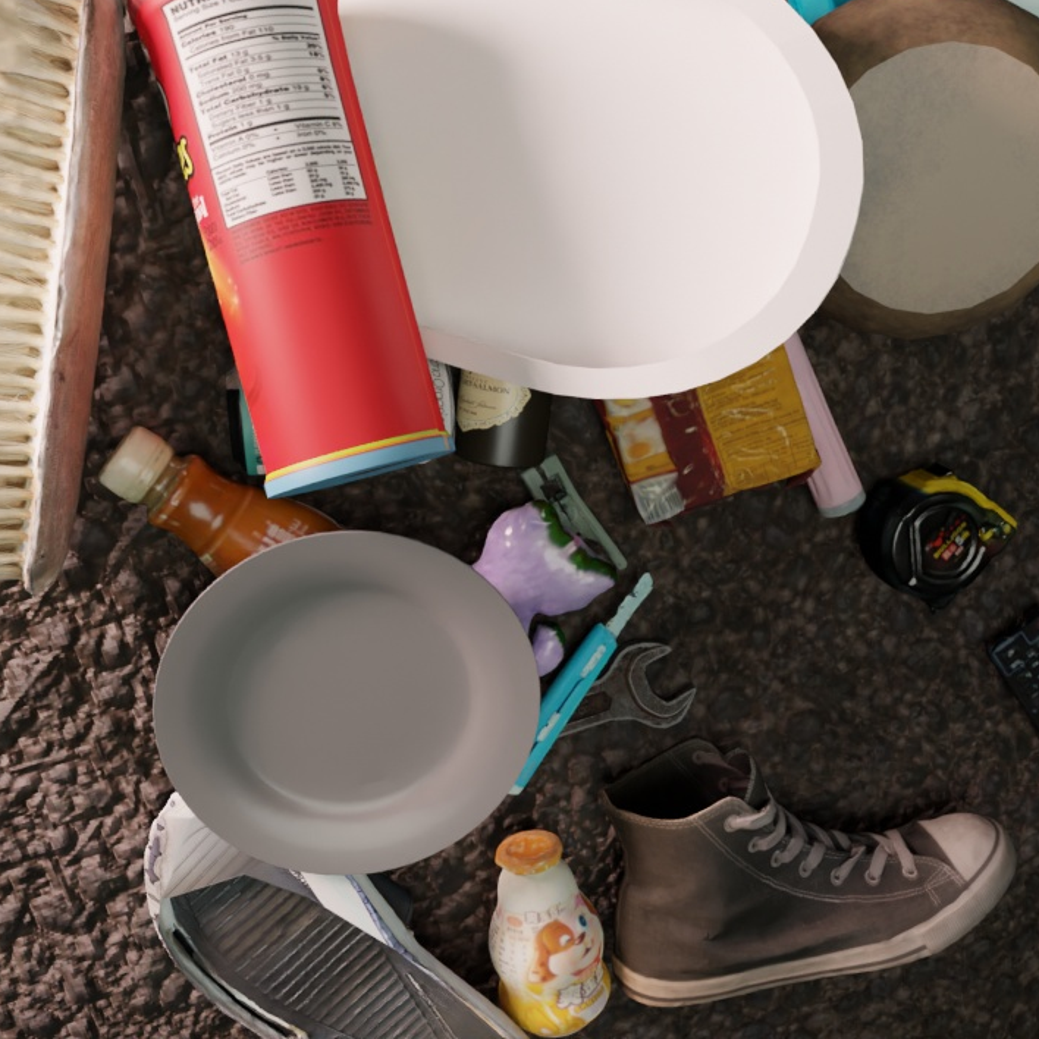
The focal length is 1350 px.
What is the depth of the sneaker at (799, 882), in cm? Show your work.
Opposite edges: (622, 874), (1017, 856)
Physical size across the view ≈ 21.7 cm
Size in pixels = √((1017 − 622)² + (874 − 856)²) = 395 px
Depth = focal length × physical size ÷ size in pixels = 1350 × 21.7 ÷ 395 = 74.2 cm
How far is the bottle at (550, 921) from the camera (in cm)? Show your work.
Opposite edges: (526, 830), (566, 1035)
Physical size across the view ≈ 11.4 cm
Size in pixels = √((566 − 526)² + (1035 − 830)²) = 209 px
Depth = focal length × physical size ÷ size in pixels = 1350 × 11.4 ÷ 209 = 73.6 cm
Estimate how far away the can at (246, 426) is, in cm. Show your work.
Opposite edges: (229, 423), (454, 415)
Physical size across the view ≈ 10.6 cm
Size in pixels = √((454 − 229)² + (423 − 415)²) = 225 px
Depth = focal length × physical size ÷ size in pixels = 1350 × 10.6 ÷ 225 = 63.6 cm
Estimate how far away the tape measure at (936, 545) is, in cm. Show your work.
Opposite edges: (872, 487), (982, 573)
Physical size across the view ≈ 7.5 cm
Size in pixels = √((982 − 872)² + (573 − 487)²) = 140 px
Depth = focal length × physical size ÷ size in pixels = 1350 × 7.5 ÷ 140 = 72.3 cm
